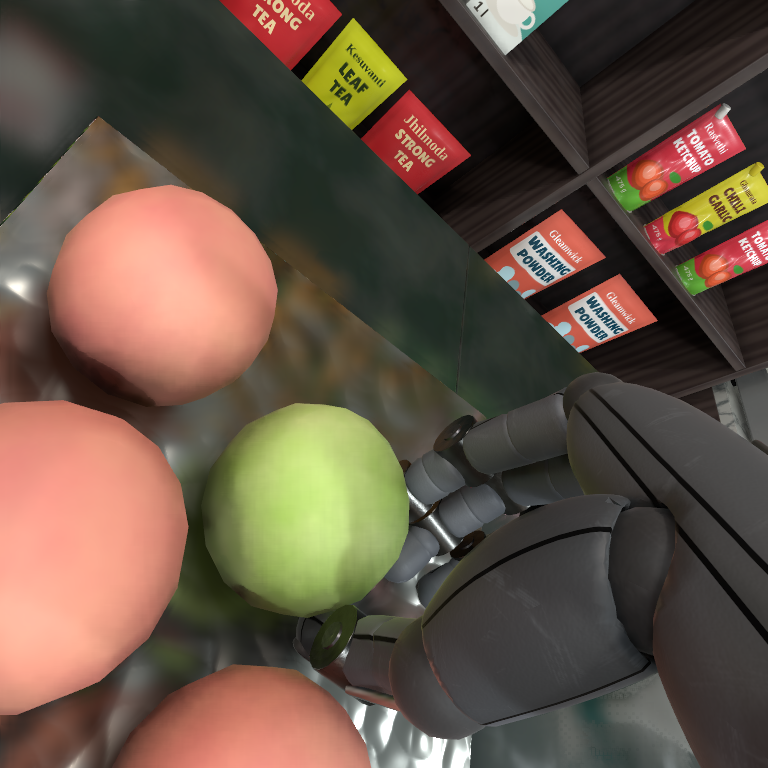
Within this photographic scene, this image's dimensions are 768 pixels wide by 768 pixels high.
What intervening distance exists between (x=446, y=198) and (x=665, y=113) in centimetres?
54.2

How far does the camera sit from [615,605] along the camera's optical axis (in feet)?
0.241

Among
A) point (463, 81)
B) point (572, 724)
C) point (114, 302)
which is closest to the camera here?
point (114, 302)

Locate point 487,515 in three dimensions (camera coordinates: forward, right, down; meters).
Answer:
(0.158, 0.028, 0.035)

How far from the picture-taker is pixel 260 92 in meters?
0.221

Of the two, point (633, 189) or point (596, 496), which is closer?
point (596, 496)

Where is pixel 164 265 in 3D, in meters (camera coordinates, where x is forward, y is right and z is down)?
(0.108, -0.040, -0.022)

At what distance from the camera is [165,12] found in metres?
0.200

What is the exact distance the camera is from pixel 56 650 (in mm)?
77

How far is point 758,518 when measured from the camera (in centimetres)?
6.7

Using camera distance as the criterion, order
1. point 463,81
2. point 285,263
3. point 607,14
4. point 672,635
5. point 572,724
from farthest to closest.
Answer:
point 463,81, point 607,14, point 572,724, point 285,263, point 672,635

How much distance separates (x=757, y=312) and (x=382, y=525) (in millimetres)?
1556

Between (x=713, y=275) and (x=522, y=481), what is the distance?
1216 mm

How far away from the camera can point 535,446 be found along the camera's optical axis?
127mm

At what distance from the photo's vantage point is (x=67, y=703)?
0.349 feet

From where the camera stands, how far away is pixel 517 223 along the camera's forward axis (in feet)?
3.672

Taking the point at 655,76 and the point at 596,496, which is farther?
the point at 655,76

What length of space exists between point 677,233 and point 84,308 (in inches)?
47.10

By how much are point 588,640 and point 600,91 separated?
126.8 cm

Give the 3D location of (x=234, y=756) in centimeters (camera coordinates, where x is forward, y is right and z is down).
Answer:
(8.7, -2.2, 5.6)

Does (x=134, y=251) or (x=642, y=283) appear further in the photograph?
(x=642, y=283)

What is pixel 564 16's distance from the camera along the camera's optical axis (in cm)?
110.0

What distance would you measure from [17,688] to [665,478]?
0.297 ft
